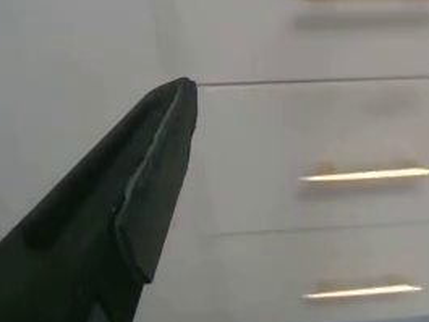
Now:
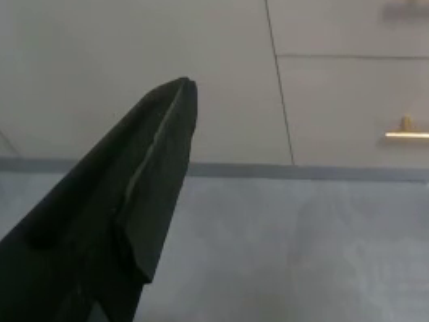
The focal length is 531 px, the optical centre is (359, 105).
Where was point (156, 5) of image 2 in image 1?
hidden
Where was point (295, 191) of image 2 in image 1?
out of view
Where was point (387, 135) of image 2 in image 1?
[310, 296]
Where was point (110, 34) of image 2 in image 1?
hidden
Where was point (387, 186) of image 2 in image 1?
out of view
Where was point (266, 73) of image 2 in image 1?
[198, 249]
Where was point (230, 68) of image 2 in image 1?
[165, 247]
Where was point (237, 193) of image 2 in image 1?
out of view
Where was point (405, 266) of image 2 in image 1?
out of view
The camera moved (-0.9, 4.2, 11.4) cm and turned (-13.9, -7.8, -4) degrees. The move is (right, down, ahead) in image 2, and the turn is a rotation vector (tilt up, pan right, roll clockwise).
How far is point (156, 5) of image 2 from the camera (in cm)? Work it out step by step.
In image 1: hidden, so can't triangulate
Estimated depth ≈ 57.5 cm
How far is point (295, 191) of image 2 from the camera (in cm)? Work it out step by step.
In image 1: out of view, so can't triangulate
Estimated depth ≈ 80.2 cm
